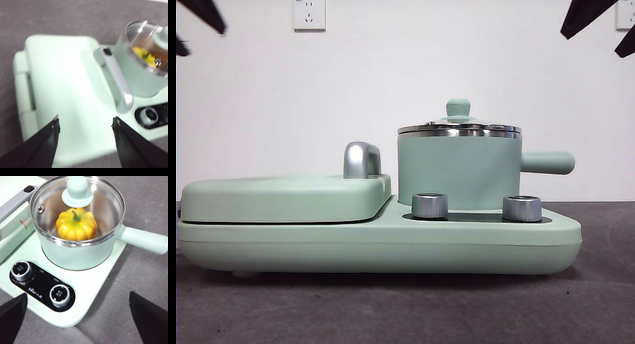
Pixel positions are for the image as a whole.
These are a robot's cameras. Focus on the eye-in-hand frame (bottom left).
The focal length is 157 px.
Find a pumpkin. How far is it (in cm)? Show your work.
Position in the image: (76, 224)
Edges: (55, 224), (97, 224)
Size in pixels = 97 - 55 = 42 px
True size ≈ 8.0 cm
Distance from the camera = focal length · true size / size in pixels = 157 · 8.0 / 42 = 29.9 cm
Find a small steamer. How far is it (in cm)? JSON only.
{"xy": [78, 251], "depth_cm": 24.1}
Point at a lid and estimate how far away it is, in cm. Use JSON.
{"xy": [77, 191], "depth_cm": 22.4}
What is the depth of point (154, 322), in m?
0.09
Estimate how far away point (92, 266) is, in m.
0.30
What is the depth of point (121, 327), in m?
0.30
